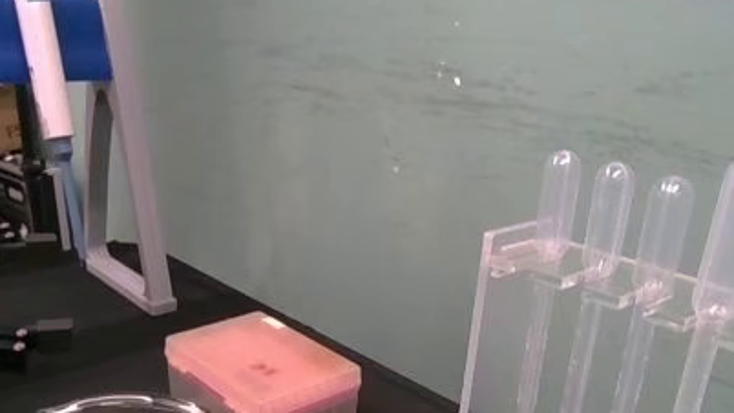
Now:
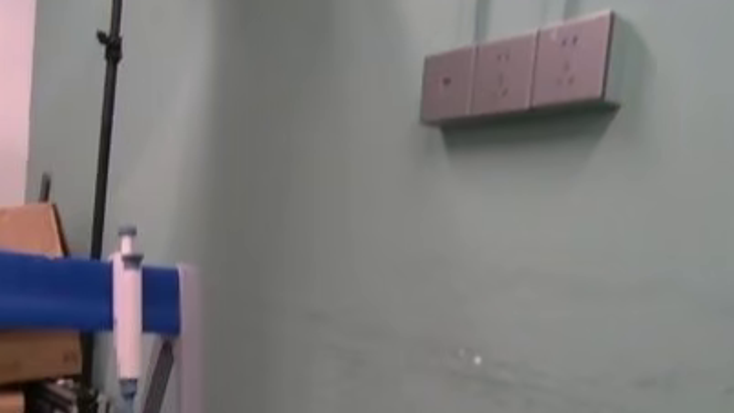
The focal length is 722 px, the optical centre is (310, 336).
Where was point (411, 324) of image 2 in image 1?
[380, 47]
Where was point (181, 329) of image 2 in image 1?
[113, 72]
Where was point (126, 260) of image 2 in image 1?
out of view
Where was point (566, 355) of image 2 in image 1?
[558, 64]
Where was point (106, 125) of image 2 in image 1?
out of view
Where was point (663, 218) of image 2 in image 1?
out of view
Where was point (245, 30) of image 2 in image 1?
out of view
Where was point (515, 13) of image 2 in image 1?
out of view
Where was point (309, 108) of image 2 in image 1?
out of view
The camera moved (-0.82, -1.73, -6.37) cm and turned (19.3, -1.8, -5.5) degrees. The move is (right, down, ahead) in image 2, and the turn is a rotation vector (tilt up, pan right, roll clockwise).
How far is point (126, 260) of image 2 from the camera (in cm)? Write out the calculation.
Match in image 1: out of view, so can't triangulate
Depth ≈ 67.2 cm
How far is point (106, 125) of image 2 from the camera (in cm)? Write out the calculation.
Match in image 1: out of view, so can't triangulate
Depth ≈ 118.9 cm
